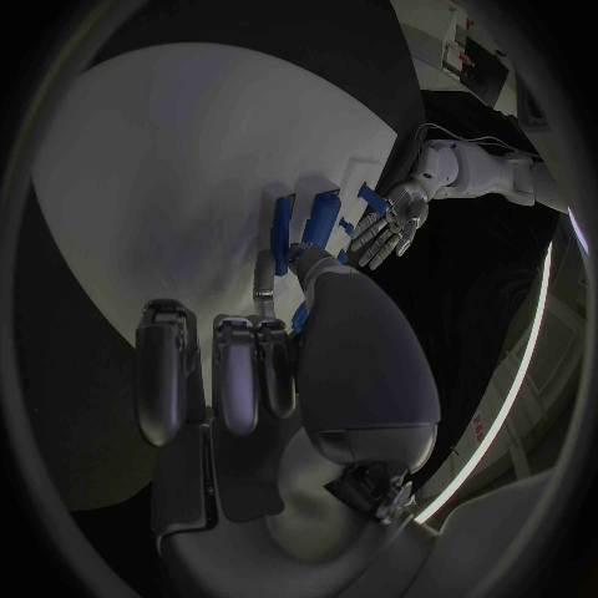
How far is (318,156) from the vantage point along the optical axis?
0.127 metres

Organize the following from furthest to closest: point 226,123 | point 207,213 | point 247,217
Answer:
1. point 247,217
2. point 207,213
3. point 226,123

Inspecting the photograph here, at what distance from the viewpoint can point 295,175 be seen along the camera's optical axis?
12.6cm

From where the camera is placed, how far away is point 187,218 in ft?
0.273

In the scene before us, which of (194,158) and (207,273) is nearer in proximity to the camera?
(194,158)

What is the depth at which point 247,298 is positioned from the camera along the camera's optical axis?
7.34 inches

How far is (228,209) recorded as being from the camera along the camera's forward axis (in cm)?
10.3

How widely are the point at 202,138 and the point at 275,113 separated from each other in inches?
1.88

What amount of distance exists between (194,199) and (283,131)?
0.068 meters

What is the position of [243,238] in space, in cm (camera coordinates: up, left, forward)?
(3.9, 4.2, 13.0)

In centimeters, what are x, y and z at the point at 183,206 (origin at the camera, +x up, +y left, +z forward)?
(4.2, 6.3, 7.7)

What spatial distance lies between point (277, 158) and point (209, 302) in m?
0.111

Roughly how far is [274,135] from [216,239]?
0.071m

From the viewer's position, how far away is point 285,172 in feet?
0.384

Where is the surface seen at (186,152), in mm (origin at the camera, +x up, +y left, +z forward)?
(58, 54, 60)

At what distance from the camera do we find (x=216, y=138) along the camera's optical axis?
6.8 centimetres

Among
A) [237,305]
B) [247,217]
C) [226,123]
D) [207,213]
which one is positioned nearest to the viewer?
[226,123]

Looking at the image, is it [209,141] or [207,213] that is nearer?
[209,141]

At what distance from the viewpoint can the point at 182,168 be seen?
0.210 feet

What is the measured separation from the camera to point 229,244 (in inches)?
4.80

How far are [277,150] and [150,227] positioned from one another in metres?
0.089

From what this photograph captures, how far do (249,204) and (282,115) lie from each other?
0.182 feet
